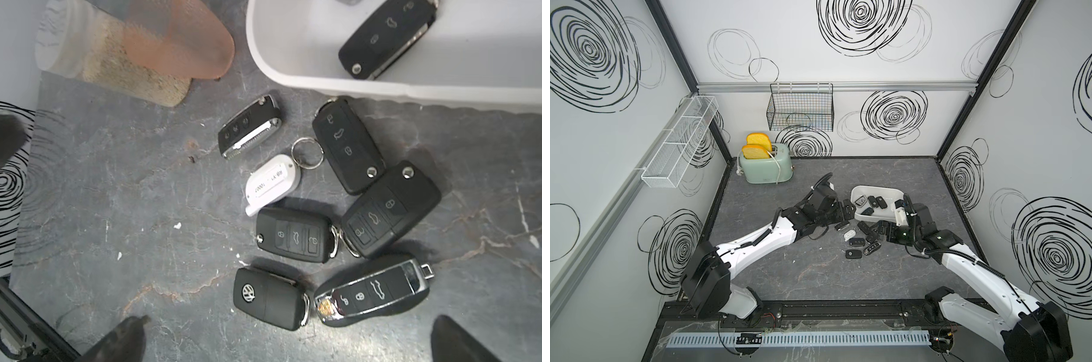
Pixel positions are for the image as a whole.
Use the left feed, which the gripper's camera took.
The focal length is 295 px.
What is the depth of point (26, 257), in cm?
52.8
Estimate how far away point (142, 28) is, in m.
0.251
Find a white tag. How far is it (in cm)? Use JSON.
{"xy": [271, 180], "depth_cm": 24.1}
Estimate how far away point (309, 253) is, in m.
0.212
